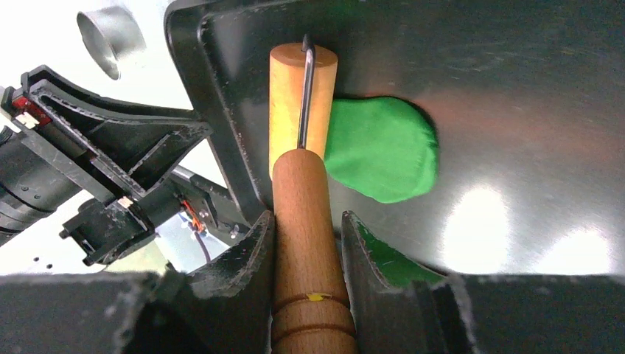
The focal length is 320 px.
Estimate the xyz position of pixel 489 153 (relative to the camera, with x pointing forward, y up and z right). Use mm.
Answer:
(169, 13, 94)

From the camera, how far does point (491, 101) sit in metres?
0.154

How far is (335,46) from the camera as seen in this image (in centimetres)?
18.9

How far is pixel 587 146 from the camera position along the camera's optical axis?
0.141 metres

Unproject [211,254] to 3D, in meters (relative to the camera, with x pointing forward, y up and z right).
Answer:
(0.587, -0.143, -0.193)

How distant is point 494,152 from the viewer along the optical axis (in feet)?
0.549

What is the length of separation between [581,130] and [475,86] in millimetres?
48

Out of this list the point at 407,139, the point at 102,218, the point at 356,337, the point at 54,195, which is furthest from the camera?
the point at 102,218

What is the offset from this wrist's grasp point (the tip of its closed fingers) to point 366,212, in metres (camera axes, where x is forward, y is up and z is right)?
(0.110, -0.010, 0.043)

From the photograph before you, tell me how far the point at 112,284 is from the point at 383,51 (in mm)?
170

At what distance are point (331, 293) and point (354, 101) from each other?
0.131 meters

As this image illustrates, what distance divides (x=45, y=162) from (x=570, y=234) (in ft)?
1.055

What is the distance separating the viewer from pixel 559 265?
0.181 metres

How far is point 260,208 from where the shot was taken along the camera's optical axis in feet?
1.199

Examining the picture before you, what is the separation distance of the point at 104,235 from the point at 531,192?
46.8cm

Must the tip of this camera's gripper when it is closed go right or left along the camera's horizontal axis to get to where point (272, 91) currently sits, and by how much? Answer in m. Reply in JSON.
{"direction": "left", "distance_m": 0.024}

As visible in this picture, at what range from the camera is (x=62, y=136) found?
0.210m

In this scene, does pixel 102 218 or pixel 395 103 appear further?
pixel 102 218

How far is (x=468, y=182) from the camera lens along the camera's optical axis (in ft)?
0.614

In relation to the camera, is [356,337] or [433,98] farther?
[433,98]

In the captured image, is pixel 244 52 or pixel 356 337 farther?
pixel 244 52

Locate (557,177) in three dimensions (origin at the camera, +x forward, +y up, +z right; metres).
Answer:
(0.155, 0.000, 0.120)

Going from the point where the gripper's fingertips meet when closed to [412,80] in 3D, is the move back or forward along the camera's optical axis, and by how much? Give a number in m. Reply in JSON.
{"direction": "forward", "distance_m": 0.023}

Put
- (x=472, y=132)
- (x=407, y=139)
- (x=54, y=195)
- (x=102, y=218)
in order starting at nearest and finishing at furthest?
(x=472, y=132) → (x=407, y=139) → (x=54, y=195) → (x=102, y=218)

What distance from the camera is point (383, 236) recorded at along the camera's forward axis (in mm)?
264

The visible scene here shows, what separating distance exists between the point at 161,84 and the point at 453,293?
378mm

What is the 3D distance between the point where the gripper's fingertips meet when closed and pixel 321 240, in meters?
0.031
